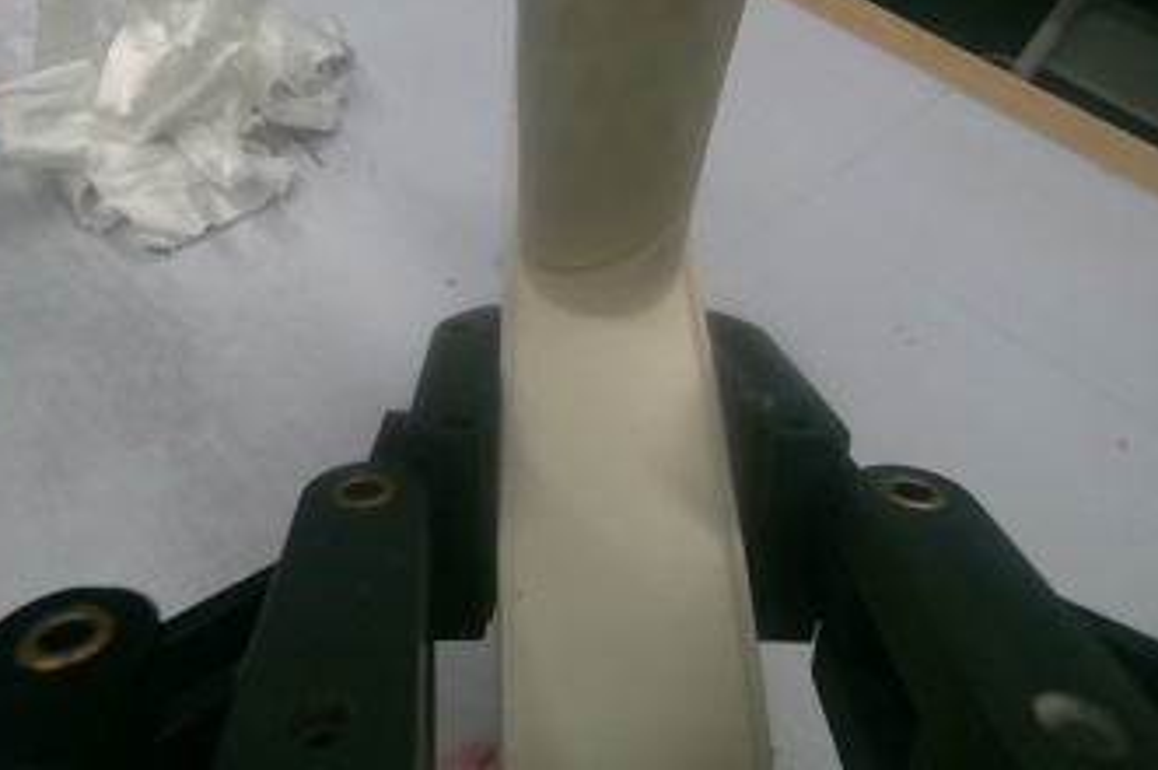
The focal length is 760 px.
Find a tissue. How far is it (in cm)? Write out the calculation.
Location: (180, 61)
Edges: (8, 159), (282, 12)
Size in pixels = sqrt((282 - 8)**2 + (159 - 12)**2) = 311 px
Real size ~ 9.6 cm
Depth = focal length * real size / size in pixels = 760 * 9.6 / 311 = 23.5 cm
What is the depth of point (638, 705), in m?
0.071
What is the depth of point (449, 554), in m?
0.079
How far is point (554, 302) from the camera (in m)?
0.102
